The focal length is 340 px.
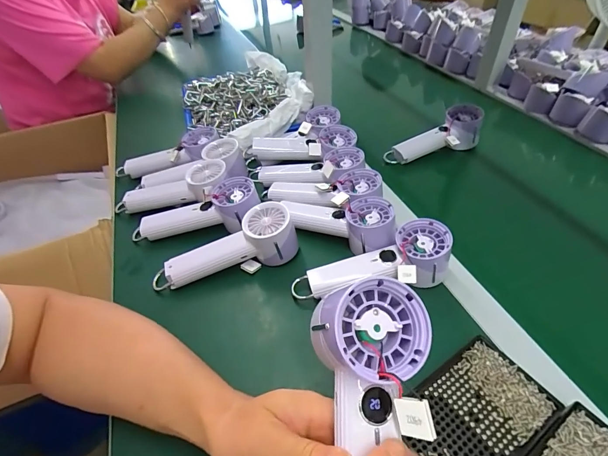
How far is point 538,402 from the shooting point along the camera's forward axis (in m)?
0.310

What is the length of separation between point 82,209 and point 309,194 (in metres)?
0.653

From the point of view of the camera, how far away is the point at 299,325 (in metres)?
0.407

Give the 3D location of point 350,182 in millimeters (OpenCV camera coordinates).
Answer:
(68, -67, 512)

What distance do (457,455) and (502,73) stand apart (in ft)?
2.758

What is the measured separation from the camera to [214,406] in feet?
0.850

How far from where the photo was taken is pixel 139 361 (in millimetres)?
304

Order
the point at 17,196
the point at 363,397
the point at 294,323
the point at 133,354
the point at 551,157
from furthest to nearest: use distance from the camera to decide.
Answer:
the point at 17,196
the point at 551,157
the point at 294,323
the point at 133,354
the point at 363,397

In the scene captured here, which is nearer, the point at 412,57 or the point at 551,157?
the point at 551,157

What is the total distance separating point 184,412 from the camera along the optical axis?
27.1 cm

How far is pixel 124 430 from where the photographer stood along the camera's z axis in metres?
0.321

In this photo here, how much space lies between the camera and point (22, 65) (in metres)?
0.844

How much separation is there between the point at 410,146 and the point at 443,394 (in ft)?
1.496

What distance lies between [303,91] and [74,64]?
1.941 ft

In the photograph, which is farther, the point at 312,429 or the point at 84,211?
the point at 84,211

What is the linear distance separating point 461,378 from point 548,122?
2.091ft

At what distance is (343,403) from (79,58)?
3.228 ft

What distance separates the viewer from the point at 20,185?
0.901 m

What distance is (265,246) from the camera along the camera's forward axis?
43.6 cm

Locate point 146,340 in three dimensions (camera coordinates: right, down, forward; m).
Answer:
(-0.145, 0.104, 0.319)

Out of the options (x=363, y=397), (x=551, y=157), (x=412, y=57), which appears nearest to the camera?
(x=363, y=397)

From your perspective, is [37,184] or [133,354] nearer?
[133,354]

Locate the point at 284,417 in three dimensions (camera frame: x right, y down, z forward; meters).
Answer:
(-0.013, 0.125, 0.226)
